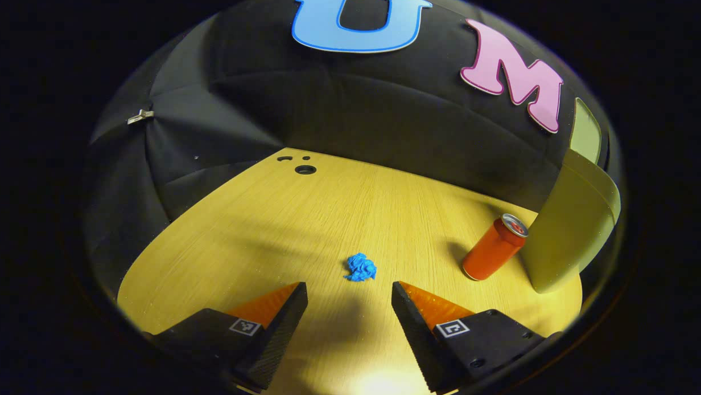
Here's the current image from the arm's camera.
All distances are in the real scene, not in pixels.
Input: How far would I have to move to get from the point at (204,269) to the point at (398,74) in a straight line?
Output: approx. 0.523m
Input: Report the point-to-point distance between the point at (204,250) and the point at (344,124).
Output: approx. 0.431m
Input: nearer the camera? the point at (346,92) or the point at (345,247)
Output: the point at (345,247)
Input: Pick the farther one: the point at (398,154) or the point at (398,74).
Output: the point at (398,154)
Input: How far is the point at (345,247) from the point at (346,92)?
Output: approx. 0.378m
